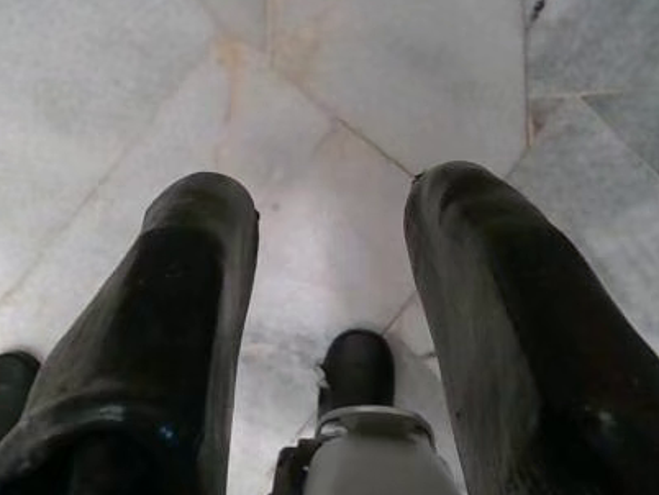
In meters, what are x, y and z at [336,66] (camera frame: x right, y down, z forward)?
(0.007, -0.181, 0.664)

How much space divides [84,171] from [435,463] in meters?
0.520

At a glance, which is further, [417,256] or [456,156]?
[456,156]

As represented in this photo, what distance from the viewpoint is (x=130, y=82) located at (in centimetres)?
66.8

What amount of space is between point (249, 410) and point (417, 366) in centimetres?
17.5

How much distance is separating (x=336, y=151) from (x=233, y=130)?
0.106 meters

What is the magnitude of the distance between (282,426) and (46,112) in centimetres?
40.2

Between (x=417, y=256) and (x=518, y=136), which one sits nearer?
(x=417, y=256)

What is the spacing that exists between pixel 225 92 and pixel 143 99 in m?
0.084

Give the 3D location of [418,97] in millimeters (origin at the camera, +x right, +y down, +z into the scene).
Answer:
(89, -148, 662)

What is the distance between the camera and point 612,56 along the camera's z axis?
669 mm

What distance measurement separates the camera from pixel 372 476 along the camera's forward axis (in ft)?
0.834

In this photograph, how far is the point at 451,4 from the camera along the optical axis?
0.666 metres

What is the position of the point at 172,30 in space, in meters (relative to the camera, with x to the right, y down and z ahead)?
(-0.159, -0.220, 0.669)

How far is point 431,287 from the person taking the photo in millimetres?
95

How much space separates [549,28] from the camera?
0.667m

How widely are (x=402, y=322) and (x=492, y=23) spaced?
12.23 inches

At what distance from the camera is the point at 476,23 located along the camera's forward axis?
0.665m

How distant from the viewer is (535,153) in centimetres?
66.6

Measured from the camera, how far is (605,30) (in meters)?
0.669

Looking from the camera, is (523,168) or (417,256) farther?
(523,168)
